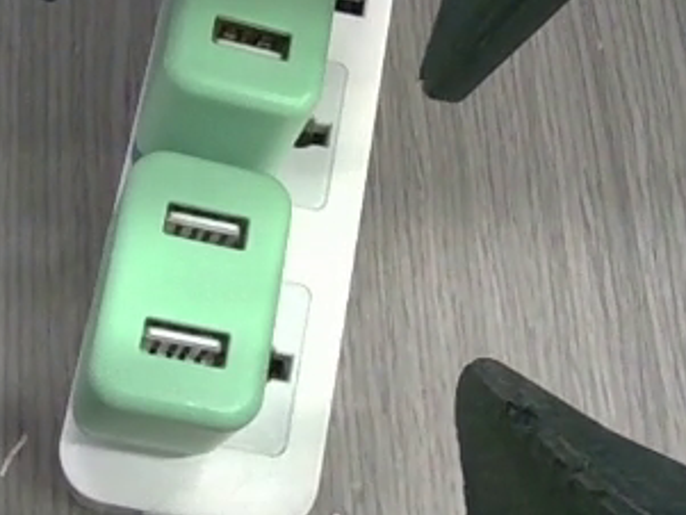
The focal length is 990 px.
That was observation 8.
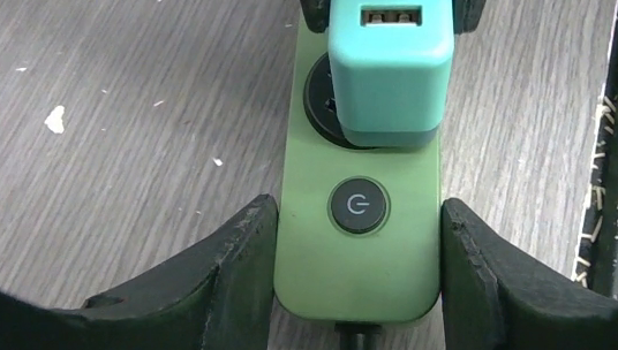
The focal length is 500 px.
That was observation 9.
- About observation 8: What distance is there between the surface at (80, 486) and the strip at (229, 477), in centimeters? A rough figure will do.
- about 3 centimetres
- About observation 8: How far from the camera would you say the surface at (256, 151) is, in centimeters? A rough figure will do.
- about 16 centimetres
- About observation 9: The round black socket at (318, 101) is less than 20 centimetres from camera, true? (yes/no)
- yes
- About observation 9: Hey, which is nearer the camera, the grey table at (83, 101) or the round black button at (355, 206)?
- the round black button
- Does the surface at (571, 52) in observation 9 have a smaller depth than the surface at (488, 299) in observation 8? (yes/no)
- yes
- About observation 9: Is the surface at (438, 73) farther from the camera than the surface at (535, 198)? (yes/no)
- no
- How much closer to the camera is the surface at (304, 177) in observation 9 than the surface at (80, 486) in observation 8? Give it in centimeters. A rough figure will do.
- 3 centimetres
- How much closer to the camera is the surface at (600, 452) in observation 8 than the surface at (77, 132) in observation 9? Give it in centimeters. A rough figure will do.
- 8 centimetres
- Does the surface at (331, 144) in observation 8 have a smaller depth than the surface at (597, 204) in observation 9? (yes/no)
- no
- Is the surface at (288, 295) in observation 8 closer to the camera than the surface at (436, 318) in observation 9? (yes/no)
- no
